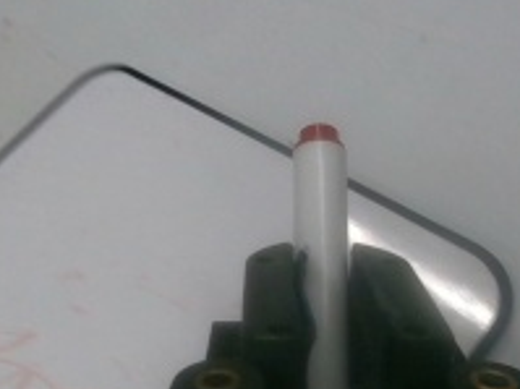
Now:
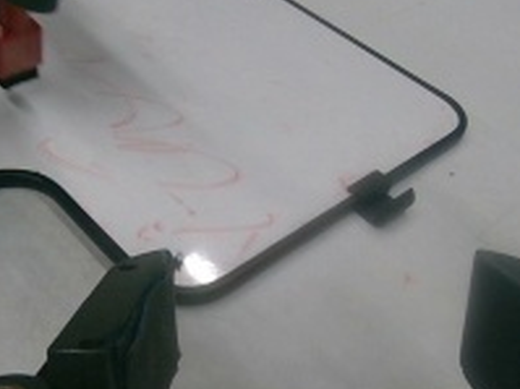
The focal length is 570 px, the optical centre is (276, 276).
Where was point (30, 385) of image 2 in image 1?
on the gripper
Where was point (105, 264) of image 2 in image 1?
out of view
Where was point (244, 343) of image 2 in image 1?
out of view
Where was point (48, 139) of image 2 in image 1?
out of view
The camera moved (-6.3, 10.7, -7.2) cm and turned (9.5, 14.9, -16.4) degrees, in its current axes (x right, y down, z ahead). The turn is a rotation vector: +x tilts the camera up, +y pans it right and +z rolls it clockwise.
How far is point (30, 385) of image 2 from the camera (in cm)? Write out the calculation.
Match in image 1: it moves with the camera, so can't triangulate
Depth by eye ≈ 7.1 cm
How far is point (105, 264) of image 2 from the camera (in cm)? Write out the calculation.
Match in image 1: out of view, so can't triangulate
Depth by eye ≈ 17.3 cm
